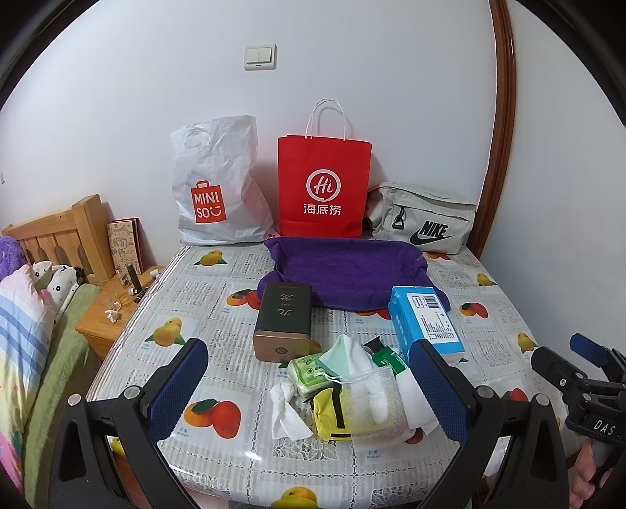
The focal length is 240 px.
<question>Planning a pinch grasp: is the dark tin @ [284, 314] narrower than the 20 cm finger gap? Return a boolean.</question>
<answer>True</answer>
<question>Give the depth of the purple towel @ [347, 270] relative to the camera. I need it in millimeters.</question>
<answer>541 mm</answer>
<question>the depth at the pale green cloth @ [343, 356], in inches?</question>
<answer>11.7 in</answer>
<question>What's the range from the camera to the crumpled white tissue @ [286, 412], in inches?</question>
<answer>10.5 in</answer>
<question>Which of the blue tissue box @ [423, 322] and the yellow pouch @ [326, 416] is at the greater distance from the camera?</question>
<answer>The blue tissue box</answer>
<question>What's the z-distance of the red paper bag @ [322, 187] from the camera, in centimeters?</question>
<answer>57.3 cm</answer>
